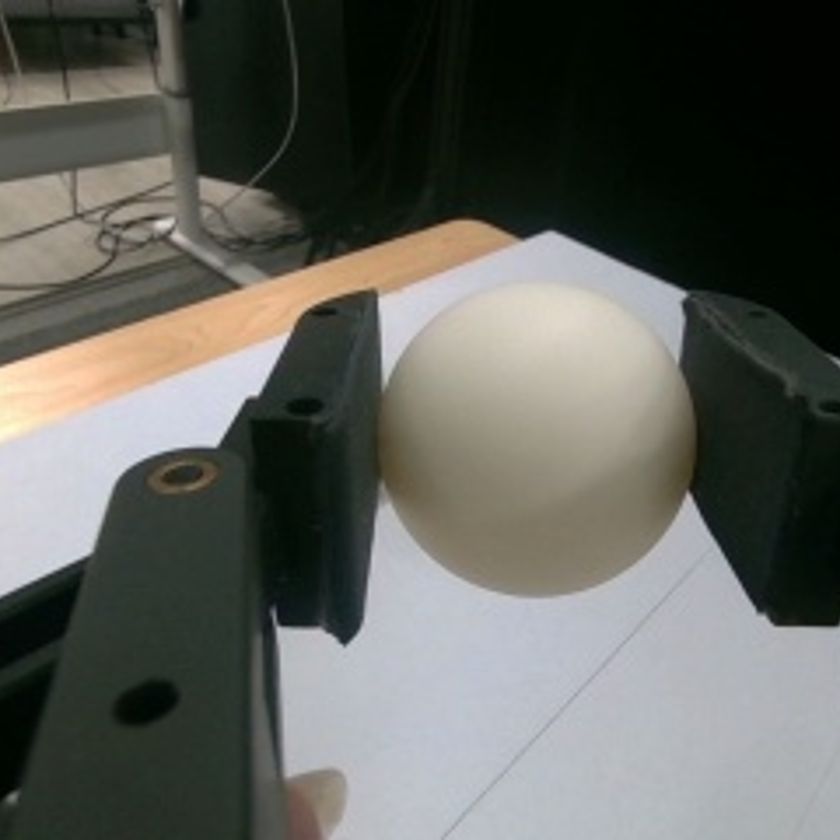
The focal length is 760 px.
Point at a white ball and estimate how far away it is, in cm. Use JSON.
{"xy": [537, 411], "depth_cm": 10.0}
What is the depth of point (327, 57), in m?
1.774
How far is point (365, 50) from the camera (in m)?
1.725
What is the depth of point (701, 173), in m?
1.279
